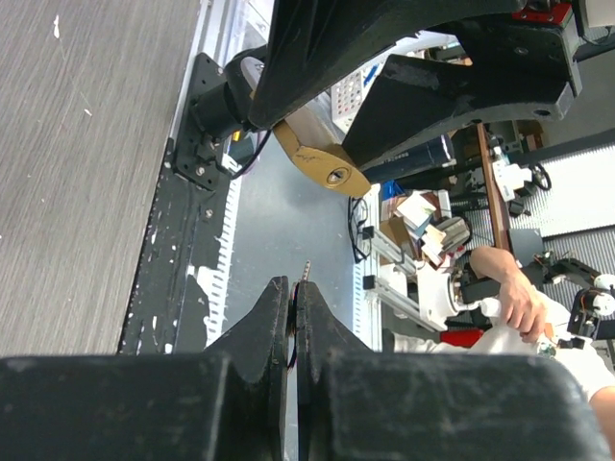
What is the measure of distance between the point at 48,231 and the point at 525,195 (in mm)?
3841

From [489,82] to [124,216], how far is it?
37.0cm

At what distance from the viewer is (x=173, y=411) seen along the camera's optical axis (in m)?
0.031

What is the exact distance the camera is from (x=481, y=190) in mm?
3676

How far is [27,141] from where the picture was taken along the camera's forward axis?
36.7 centimetres

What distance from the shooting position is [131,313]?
1.372 ft

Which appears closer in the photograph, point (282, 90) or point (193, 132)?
point (282, 90)

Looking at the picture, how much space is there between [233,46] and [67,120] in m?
0.338

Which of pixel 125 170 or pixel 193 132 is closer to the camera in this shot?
pixel 125 170

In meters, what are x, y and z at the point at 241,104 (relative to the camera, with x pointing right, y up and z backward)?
(-0.078, 0.149, -0.489)

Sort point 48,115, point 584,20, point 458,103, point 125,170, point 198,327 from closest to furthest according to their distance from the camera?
1. point 584,20
2. point 458,103
3. point 48,115
4. point 125,170
5. point 198,327

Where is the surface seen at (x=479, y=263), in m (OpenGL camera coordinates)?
(0.427, -0.083, -1.042)

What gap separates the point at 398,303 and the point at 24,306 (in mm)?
759

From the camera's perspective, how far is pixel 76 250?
0.385 meters

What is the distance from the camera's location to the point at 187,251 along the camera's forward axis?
1.629ft

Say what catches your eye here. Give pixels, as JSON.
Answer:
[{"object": "small silver key", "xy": [307, 269]}]

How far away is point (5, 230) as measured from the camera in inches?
13.29

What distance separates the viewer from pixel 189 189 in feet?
1.706
